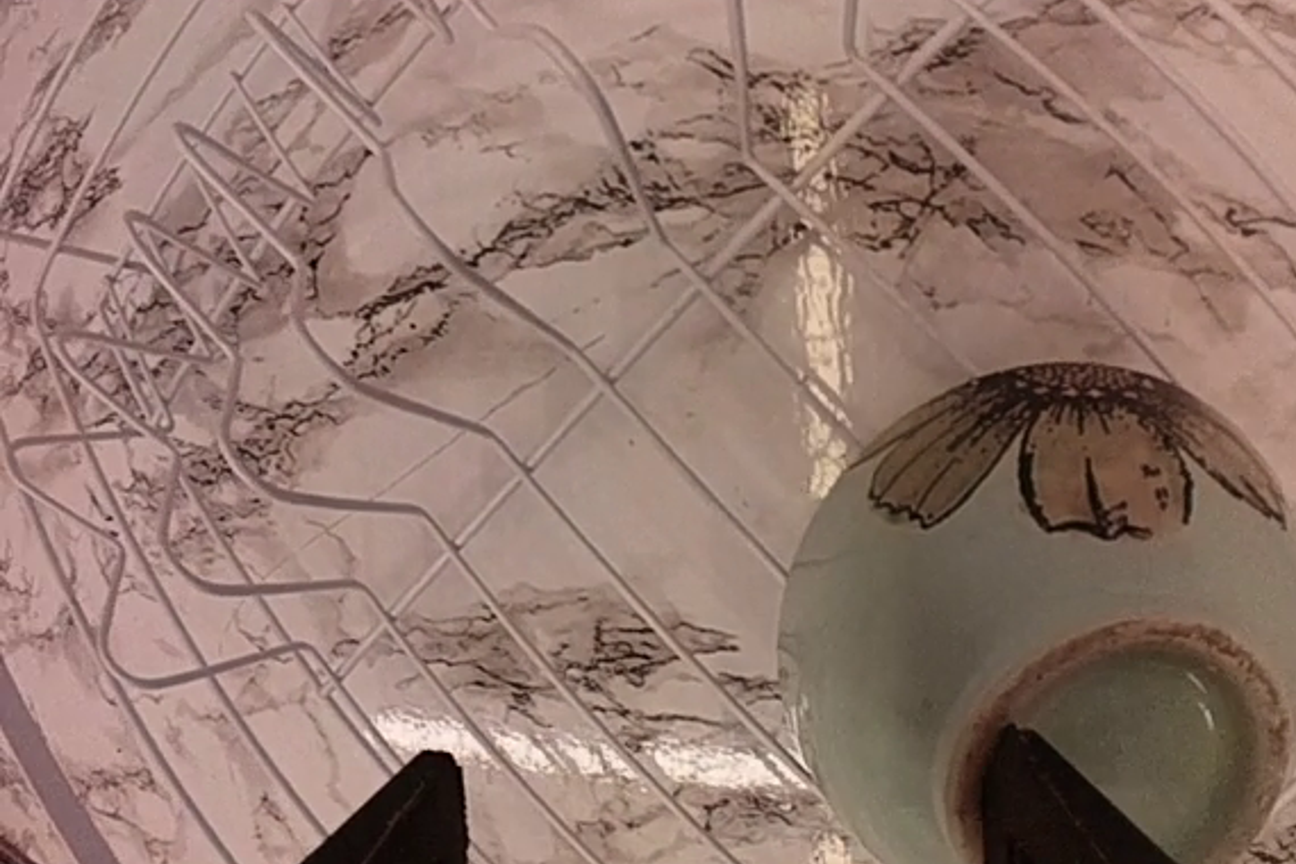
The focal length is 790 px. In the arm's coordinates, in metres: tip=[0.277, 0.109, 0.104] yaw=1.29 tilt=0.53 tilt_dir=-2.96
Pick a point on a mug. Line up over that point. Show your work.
Mug: at (1062, 555)
Going straight down, the gripper lands at: (814, 609)
Error right in the picture ≈ 0.048 m
Error up in the picture ≈ 0.026 m
Picture right, in the arm's axes = (cos(yaw), sin(yaw)) = (cos(1.29), sin(1.29)) = (0.277, 0.961)
Picture up, in the arm's axes = (-sin(yaw), cos(yaw)) = (-0.961, 0.277)
Move = error right * picture right + error up * picture up = 0.048 * (0.277, 0.961) + 0.026 * (-0.961, 0.277) = (-0.012, 0.053) m
New position = tip + move = (0.277, 0.109) + (-0.012, 0.053) = (0.265, 0.162) m
Length of the move = sqrt((-0.012)^2 + 0.053^2) = 0.054 m
Lined up already (within 0.02 m)? 0.054 >= 0.02, so no
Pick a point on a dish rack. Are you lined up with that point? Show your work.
Dish rack: at (119, 374)
Going straight down, the gripper lands at: (814, 609)
Error right in the picture ≈ -0.275 m
Error up in the picture ≈ 0.067 m
Picture right, in the arm's axes = (cos(yaw), sin(yaw)) = (cos(1.29), sin(1.29)) = (0.277, 0.961)
Picture up, in the arm's axes = (-sin(yaw), cos(yaw)) = (-0.961, 0.277)
Move = error right * picture right + error up * picture up = -0.275 * (0.277, 0.961) + 0.067 * (-0.961, 0.277) = (-0.141, -0.246) m
New position = tip + move = (0.277, 0.109) + (-0.141, -0.246) = (0.136, -0.137) m
Length of the move = sqrt((-0.141)^2 + (-0.246)^2) = 0.284 m
Lined up (within 0.02 m)? 0.284 >= 0.02, so no
